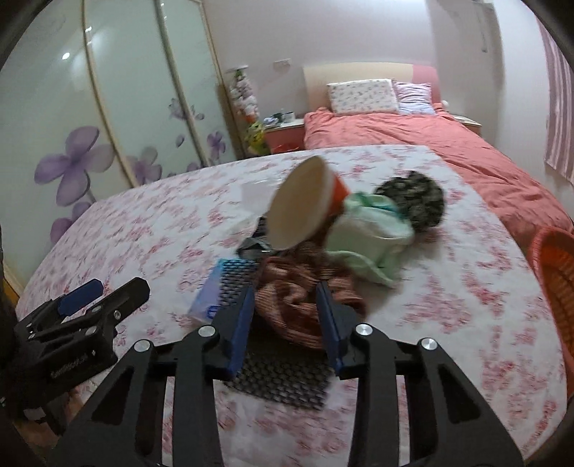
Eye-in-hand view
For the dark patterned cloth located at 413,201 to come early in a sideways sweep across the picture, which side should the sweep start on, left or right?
right

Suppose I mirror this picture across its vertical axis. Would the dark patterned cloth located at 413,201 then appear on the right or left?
left

